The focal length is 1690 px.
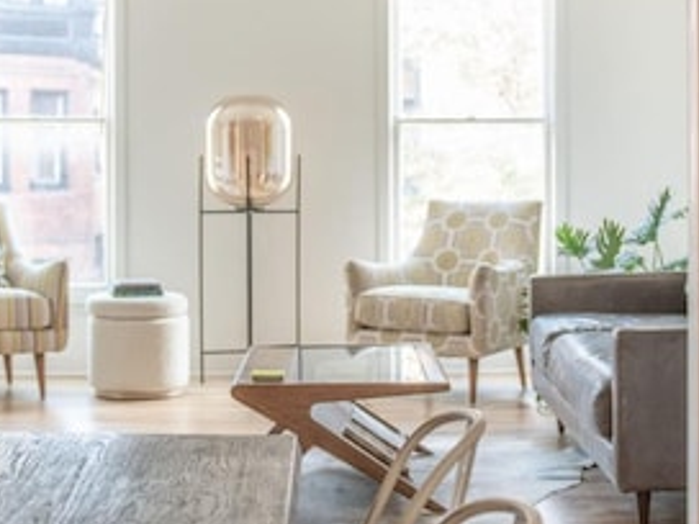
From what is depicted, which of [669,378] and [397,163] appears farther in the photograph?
[397,163]

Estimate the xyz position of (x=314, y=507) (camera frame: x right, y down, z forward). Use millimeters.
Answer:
(-116, 831, 5769)

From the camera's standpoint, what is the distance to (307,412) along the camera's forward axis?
557 cm

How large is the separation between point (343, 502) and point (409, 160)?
3405mm

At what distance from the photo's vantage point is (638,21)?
28.7 ft

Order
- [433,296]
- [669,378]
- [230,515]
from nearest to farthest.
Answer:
[230,515] < [669,378] < [433,296]

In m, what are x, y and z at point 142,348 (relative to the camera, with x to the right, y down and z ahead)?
(-0.98, 0.41, 8.08)

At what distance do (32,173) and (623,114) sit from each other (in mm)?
3135

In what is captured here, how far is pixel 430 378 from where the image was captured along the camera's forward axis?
18.2 ft

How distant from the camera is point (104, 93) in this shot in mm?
8967

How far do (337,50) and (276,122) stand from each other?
0.67 metres

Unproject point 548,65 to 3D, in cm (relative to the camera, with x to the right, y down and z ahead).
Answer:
(105, -103, 881)

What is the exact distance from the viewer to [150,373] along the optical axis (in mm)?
8102

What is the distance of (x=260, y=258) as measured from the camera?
894 centimetres

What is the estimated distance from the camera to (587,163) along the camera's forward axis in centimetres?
881

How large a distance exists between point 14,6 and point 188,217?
145 cm

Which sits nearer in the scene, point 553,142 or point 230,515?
point 230,515

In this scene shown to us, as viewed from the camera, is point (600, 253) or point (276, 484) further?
point (600, 253)

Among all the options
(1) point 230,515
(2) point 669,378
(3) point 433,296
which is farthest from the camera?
(3) point 433,296

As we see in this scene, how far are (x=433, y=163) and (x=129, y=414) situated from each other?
2278mm

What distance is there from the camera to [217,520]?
199 centimetres

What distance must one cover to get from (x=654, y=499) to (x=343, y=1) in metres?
3.82

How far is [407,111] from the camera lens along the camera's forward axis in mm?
8928
